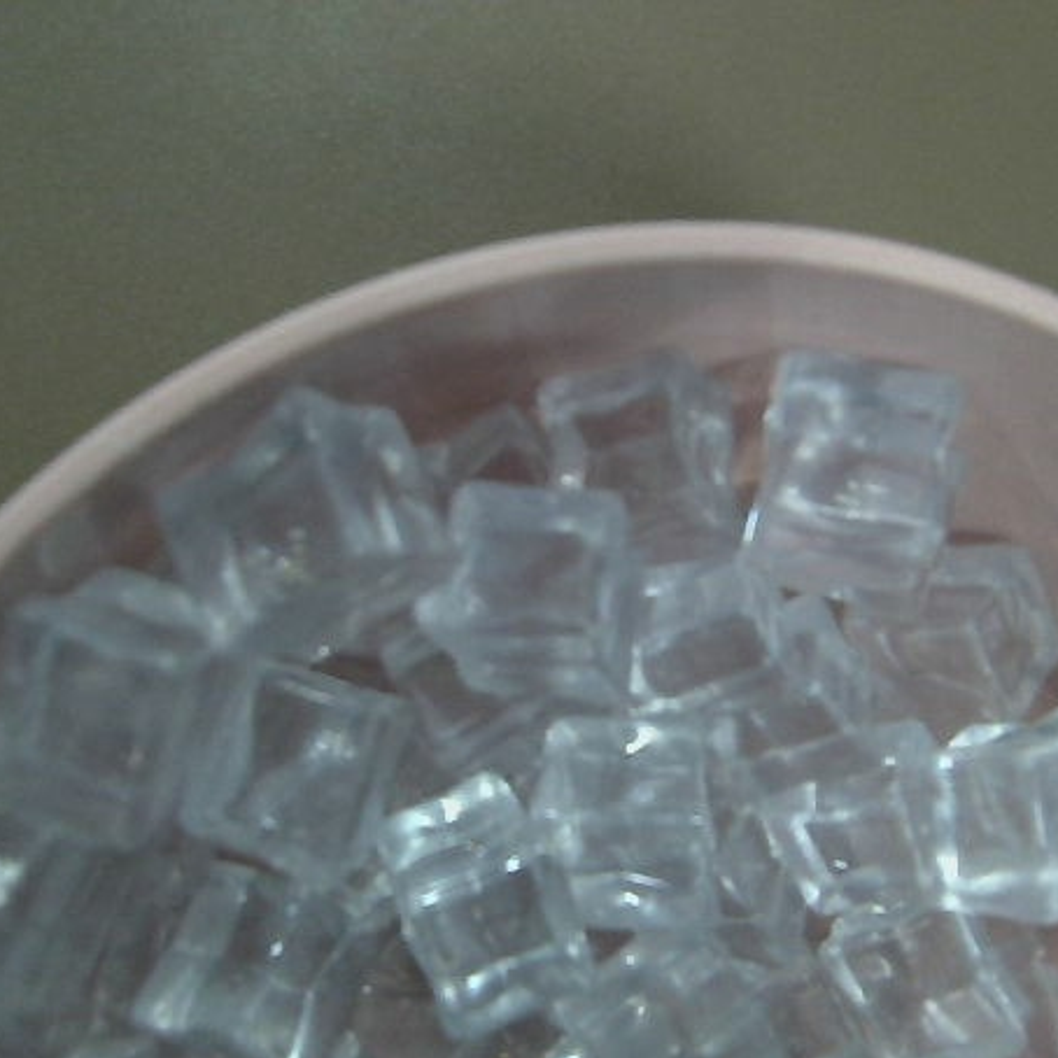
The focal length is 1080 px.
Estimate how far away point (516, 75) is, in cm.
19.4
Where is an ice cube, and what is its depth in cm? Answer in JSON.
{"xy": [495, 933], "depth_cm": 14.7}
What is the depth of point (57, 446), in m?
0.189
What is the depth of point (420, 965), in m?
0.149
